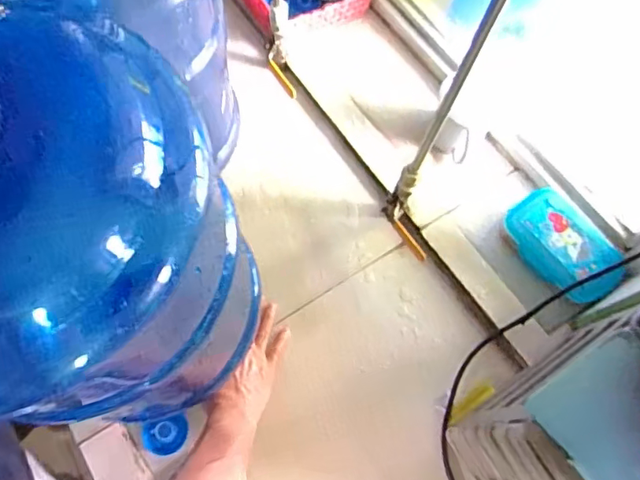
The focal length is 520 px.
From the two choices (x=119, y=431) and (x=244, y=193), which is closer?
(x=119, y=431)

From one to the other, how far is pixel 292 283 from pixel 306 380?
0.437 feet

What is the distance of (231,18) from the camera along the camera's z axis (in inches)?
35.29

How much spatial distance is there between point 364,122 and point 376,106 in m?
0.041

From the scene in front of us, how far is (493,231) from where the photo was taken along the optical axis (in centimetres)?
78.0

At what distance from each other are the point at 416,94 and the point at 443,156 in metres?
0.114

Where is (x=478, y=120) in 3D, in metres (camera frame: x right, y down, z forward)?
(0.241, -0.183, 0.810)

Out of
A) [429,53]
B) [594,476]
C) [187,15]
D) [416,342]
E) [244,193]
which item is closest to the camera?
[594,476]

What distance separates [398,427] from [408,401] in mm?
35

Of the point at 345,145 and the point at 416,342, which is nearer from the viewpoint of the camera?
the point at 416,342

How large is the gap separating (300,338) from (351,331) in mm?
70

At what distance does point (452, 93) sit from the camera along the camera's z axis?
0.527 metres

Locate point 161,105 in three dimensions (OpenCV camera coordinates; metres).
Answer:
(-0.103, -0.087, 0.335)

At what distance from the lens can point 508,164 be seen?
820 mm

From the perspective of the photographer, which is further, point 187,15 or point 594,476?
point 187,15

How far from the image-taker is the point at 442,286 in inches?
28.95

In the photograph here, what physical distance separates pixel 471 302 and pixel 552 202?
0.184m

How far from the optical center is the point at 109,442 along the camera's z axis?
24.88 inches

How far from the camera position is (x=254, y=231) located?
2.486ft

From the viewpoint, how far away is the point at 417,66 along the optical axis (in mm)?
876

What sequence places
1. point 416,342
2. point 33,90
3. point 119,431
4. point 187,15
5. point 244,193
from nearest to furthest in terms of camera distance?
point 33,90 → point 187,15 → point 119,431 → point 416,342 → point 244,193

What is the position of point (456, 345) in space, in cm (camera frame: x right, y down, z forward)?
(17.9, 14.0, 69.8)

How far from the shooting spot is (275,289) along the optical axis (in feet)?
2.374
